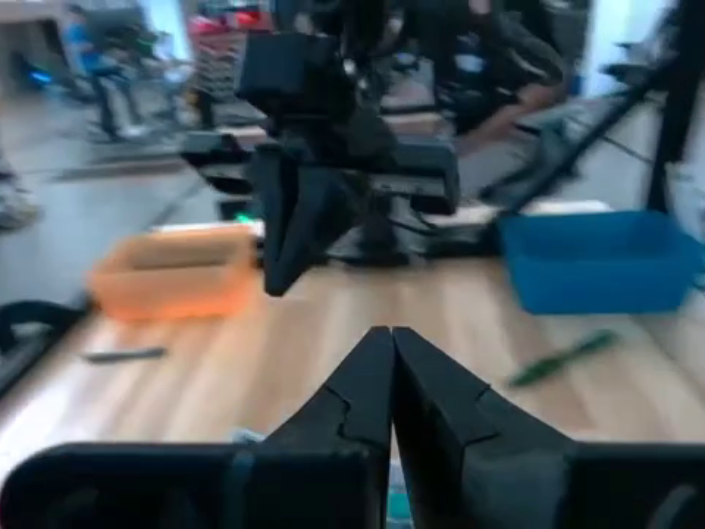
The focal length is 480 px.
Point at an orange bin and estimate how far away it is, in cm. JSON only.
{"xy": [172, 274], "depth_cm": 55.5}
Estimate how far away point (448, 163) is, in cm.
28.3
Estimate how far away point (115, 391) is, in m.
0.466
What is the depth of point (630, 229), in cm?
57.2
